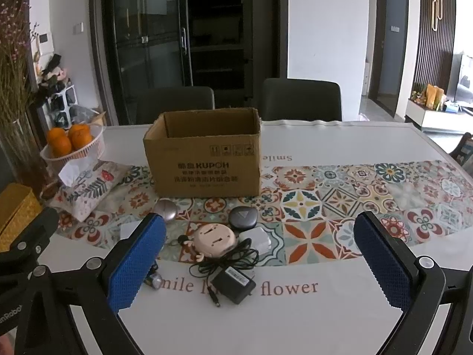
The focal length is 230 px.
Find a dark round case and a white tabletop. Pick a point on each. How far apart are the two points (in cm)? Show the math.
Dark round case: pixel (242, 217), depth ≈ 40.7 cm
White tabletop: pixel (292, 331), depth ≈ 24.0 cm
Gap in the image plane ≈ 14.9 cm
Depth gap = 40.7 - 24.0 = 16.7 cm
Total distance = √(gap in the image plane² + depth gap²) = √(14.9² + 16.7²) = 22.4 cm
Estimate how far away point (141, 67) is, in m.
1.617
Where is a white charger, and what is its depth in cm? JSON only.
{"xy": [261, 239], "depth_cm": 35.8}
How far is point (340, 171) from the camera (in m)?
0.566
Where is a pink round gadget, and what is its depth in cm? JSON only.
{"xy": [216, 240], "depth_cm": 34.9}
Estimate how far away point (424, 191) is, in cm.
47.4
